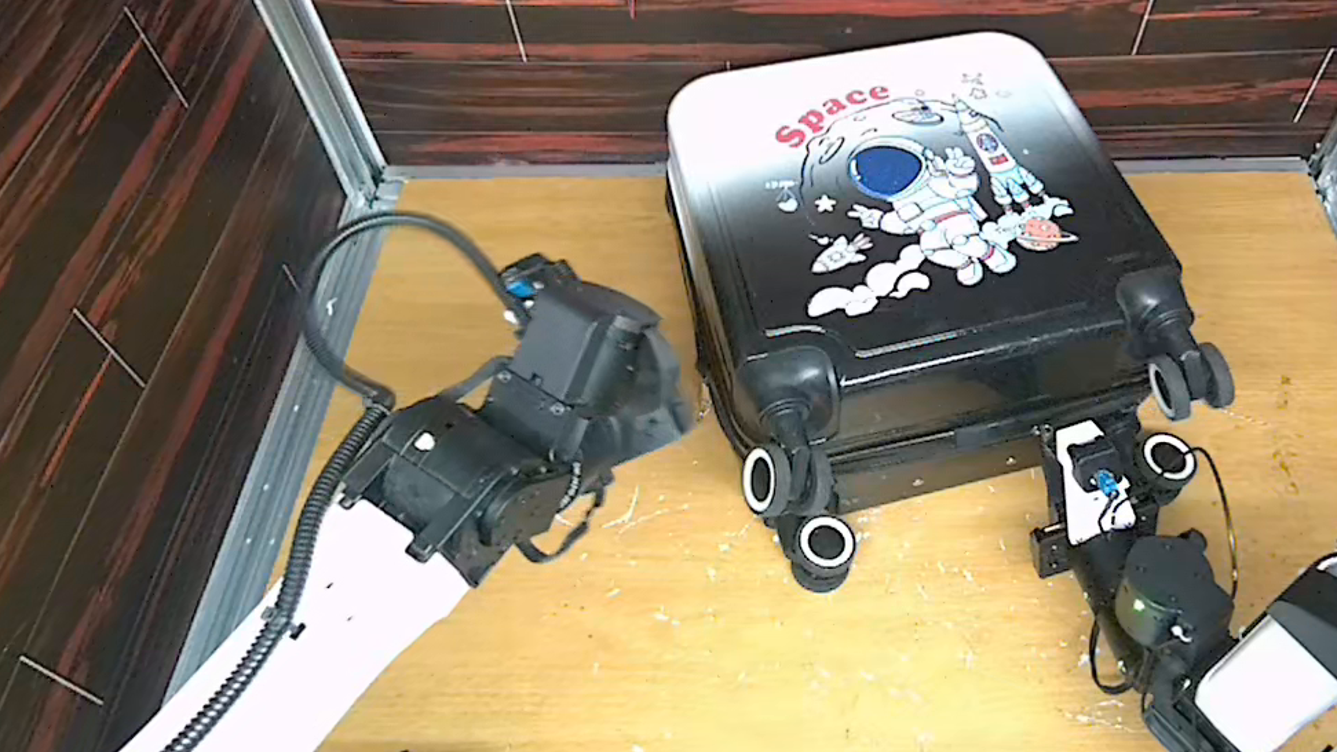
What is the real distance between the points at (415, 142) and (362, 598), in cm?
89.5
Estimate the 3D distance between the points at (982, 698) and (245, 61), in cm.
92.8
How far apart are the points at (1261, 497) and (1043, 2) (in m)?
0.542
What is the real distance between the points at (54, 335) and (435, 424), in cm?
46.6
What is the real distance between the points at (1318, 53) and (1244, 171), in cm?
16.2
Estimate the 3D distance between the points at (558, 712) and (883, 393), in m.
0.388
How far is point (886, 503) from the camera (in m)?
0.952
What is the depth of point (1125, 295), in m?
0.817
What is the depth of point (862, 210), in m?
0.876
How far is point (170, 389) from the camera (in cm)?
89.4
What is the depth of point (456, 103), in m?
1.170
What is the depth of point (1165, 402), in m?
0.821
